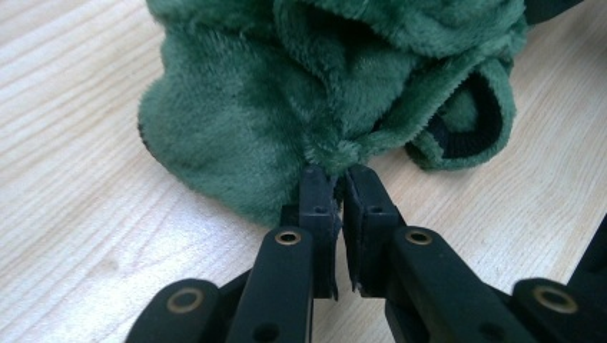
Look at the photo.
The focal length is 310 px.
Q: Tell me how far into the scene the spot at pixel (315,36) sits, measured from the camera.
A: About 0.103 meters.
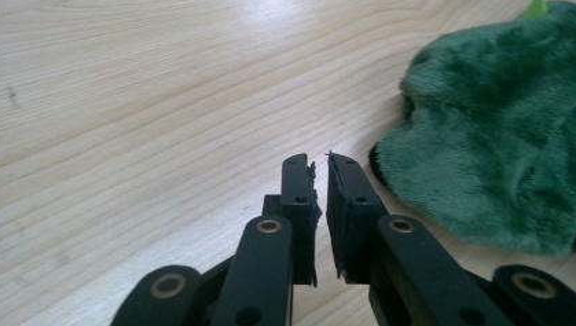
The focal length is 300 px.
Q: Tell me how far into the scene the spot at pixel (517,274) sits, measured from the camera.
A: About 0.055 meters.
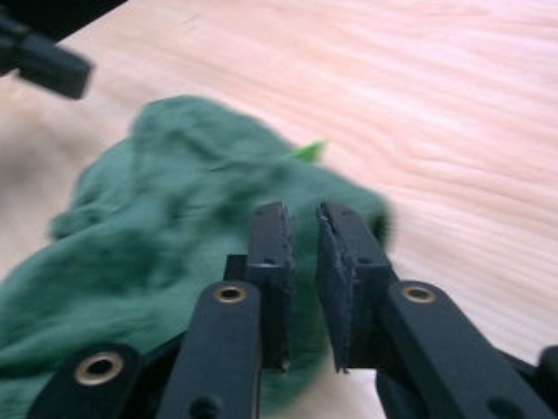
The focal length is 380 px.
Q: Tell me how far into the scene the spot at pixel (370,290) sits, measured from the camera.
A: About 0.072 meters.
